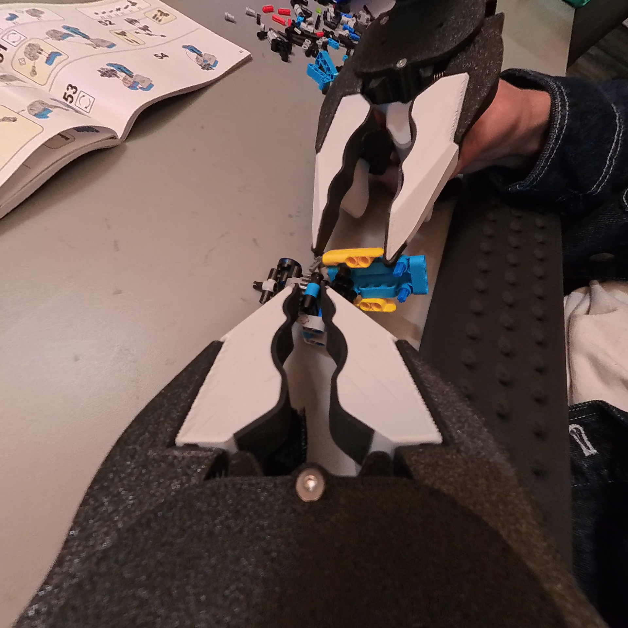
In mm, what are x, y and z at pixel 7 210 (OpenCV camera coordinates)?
(-175, -59, 150)

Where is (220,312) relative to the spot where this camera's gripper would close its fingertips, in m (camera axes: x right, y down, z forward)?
(-0.058, 0.014, 0.011)

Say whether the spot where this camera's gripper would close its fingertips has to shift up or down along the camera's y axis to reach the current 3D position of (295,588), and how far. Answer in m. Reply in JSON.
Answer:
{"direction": "down", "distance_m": 0.056}

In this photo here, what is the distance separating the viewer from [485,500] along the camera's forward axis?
0.053 meters

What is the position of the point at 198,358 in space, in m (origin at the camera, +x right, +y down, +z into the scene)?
(-0.038, 0.015, 0.087)

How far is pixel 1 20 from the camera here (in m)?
0.187

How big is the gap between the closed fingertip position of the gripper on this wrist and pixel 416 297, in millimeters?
99

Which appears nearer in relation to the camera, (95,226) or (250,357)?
(250,357)

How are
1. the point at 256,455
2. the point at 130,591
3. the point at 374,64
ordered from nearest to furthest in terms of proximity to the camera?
the point at 130,591, the point at 256,455, the point at 374,64

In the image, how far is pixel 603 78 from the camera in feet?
9.933

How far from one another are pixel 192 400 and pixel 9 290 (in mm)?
147

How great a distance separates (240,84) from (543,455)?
37.9 cm

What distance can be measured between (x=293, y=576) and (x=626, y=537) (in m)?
0.272

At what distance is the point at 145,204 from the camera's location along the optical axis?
0.178 m

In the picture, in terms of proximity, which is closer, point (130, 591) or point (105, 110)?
point (130, 591)

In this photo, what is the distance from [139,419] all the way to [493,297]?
22.6 centimetres

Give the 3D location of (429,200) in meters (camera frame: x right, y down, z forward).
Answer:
(0.059, -0.057, 0.134)

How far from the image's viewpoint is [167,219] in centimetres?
17.9

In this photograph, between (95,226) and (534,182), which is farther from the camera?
(534,182)

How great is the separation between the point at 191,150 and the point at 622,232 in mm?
362

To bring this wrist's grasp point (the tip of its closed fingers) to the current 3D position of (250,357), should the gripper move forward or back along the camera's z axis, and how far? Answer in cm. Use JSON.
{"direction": "back", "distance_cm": 6.5}

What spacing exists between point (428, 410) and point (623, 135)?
296 millimetres

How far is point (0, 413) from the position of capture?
0.390 ft

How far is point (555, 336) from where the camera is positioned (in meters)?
0.191

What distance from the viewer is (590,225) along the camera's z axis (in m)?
0.237

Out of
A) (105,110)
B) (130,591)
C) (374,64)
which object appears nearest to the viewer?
(130,591)

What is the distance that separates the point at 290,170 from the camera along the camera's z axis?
227 mm
